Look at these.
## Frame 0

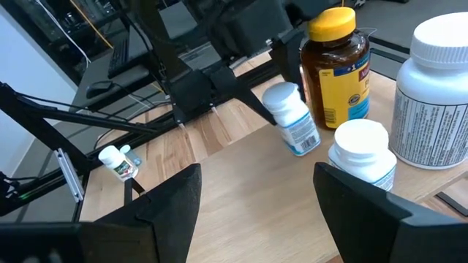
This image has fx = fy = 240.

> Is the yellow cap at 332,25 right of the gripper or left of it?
Right.
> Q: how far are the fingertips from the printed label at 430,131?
17.7 cm.
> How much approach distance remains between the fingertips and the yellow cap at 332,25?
15.2 cm.
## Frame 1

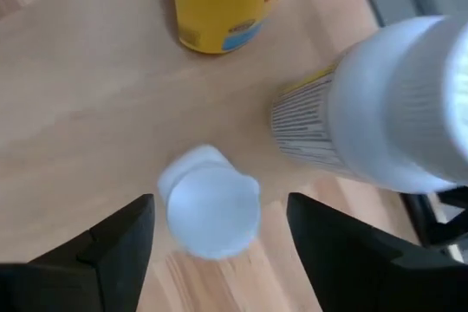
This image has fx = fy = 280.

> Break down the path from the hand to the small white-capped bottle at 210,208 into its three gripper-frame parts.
0.6 cm to the left, 0.3 cm down and 0.2 cm forward.
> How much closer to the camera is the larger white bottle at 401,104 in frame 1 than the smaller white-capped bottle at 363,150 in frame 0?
9.7 cm.
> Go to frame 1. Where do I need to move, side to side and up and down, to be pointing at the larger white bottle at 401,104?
4.9 cm to the right and 4.1 cm up.
